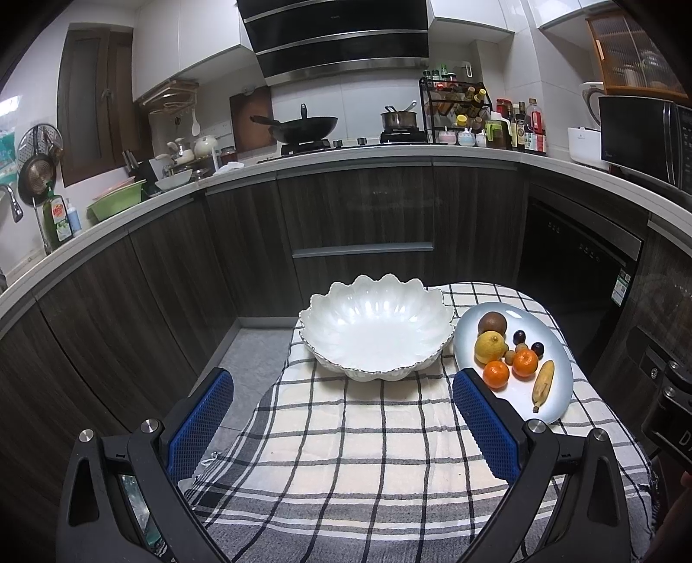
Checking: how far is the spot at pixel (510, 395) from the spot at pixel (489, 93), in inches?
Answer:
About 57.8 inches.
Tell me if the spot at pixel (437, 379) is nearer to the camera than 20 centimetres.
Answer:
Nope.
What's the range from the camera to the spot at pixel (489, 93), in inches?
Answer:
About 37.5 inches.
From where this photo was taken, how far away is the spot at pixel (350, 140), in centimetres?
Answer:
About 103.2 centimetres.
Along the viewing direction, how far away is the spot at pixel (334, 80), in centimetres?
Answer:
About 114.7 centimetres.
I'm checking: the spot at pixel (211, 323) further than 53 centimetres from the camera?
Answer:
Yep.
